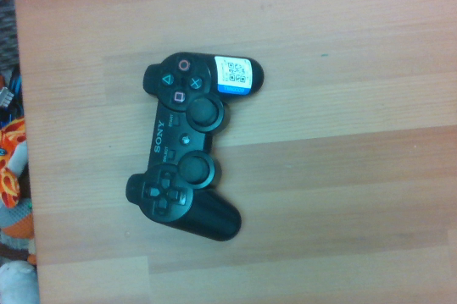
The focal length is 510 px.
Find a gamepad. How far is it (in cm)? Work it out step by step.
Pixel: (175, 195)
Edge pixels: (180, 229), (207, 54)
Apparent span = √((207 − 180)² + (229 − 54)²) = 177 px
Physical span ≈ 13.9 cm
Distance from the camera = focal length × physical span ÷ apparent span = 510 × 13.9 ÷ 177 = 40.1 cm
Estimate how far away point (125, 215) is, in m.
0.439
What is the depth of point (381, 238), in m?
0.433
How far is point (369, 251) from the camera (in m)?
0.433
